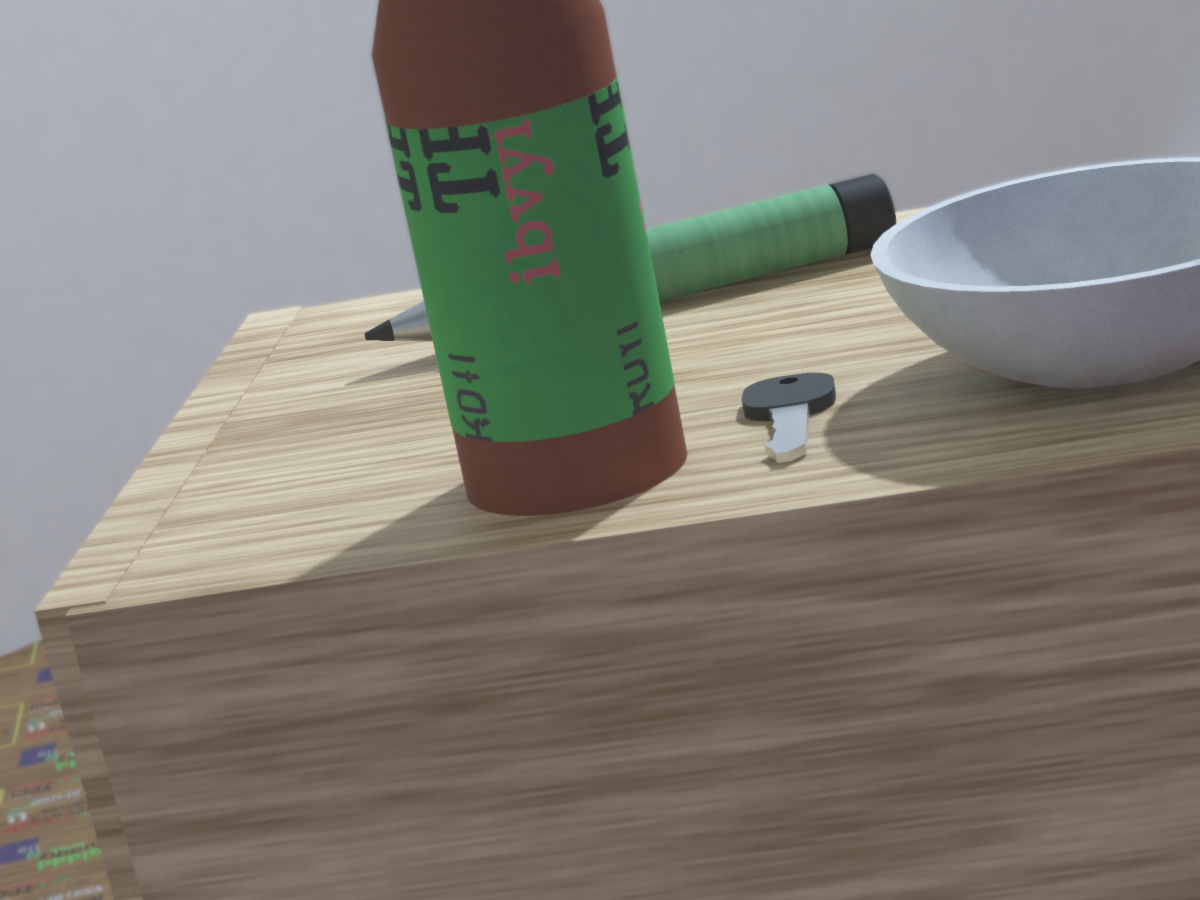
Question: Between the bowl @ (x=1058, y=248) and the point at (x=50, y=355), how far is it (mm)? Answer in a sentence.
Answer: I get 3501 millimeters.

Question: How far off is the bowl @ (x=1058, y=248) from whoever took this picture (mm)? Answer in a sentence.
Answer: That's 549 millimeters.

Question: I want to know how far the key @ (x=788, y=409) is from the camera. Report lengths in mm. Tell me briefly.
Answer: 519 millimeters from the camera.

